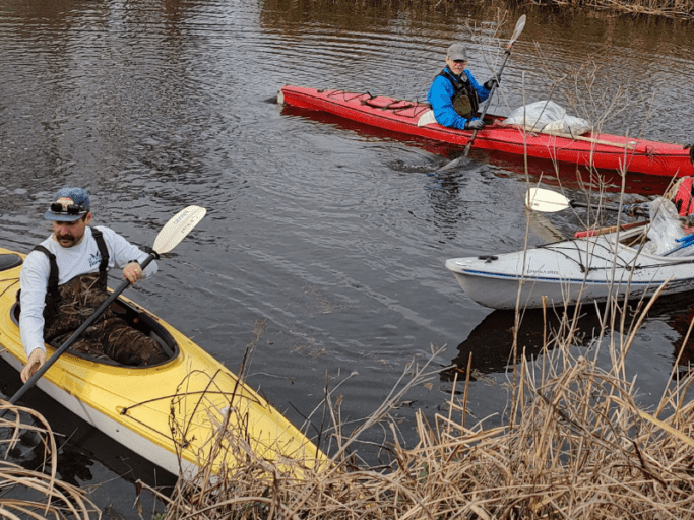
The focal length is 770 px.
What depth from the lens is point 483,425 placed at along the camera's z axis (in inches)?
188

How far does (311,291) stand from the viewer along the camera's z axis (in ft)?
20.8

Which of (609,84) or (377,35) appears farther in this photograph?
(377,35)

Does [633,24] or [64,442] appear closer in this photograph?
[64,442]

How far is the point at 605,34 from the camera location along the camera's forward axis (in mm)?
16268

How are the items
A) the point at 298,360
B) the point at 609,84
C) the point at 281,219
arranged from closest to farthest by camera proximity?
the point at 298,360, the point at 281,219, the point at 609,84

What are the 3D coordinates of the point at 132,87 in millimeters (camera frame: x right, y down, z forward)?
(-3260, -2621, 11734)

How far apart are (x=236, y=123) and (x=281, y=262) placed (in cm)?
427

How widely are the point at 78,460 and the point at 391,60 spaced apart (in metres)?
11.1

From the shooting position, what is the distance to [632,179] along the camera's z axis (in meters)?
9.03

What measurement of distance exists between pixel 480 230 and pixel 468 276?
86.0 inches

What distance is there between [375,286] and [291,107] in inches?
220

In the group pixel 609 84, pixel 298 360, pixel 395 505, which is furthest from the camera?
pixel 609 84

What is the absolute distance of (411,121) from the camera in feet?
33.5

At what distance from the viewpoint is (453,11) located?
1853 centimetres

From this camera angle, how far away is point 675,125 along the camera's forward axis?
10.6 meters

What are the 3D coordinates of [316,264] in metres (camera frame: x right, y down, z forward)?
(-0.27, 0.04, 6.82)

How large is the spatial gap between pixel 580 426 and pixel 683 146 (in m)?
7.06

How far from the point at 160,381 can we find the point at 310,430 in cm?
99

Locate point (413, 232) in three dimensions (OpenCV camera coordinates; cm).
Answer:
(65, -28, 759)

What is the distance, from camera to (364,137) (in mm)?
10310

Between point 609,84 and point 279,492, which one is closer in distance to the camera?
point 279,492

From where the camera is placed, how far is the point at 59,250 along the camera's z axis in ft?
14.7
